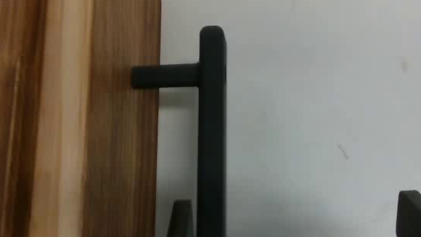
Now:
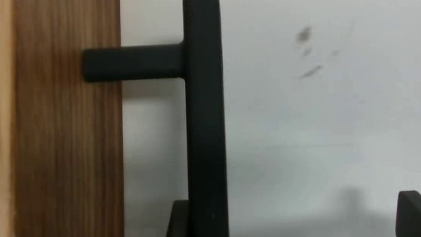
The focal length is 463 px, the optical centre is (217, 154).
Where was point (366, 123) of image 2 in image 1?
out of view
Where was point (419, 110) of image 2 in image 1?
out of view
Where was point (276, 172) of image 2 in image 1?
out of view
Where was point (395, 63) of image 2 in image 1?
out of view
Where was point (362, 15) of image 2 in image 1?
out of view
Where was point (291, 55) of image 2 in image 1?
out of view
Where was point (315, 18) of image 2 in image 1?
out of view
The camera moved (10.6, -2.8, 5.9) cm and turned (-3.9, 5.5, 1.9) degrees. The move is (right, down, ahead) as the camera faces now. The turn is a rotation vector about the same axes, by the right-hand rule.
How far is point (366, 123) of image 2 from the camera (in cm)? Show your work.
In image 1: out of view, so can't triangulate
Depth ≈ 22.9 cm
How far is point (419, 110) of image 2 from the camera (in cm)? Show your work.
In image 1: out of view, so can't triangulate
Depth ≈ 22.7 cm
